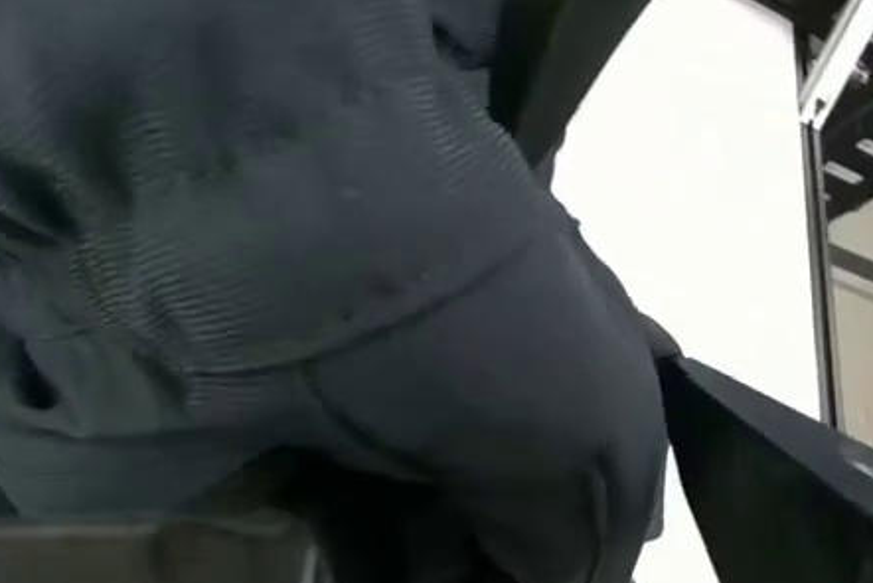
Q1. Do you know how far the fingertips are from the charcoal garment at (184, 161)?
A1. approximately 6.8 centimetres

